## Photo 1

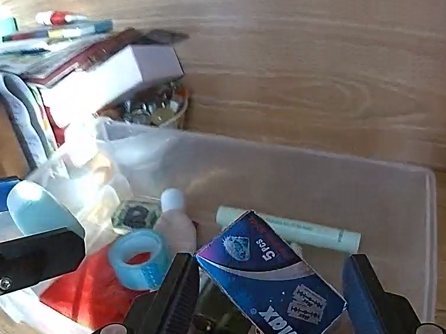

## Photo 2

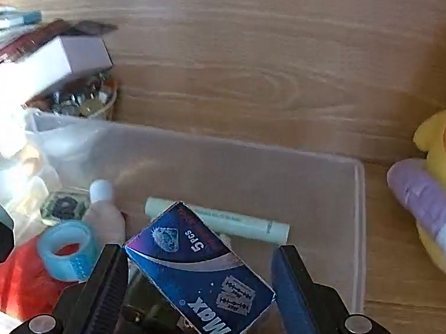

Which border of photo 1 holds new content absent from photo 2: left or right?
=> Left.
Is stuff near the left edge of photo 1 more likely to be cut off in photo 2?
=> Yes.
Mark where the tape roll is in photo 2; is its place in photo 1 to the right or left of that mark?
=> Right.
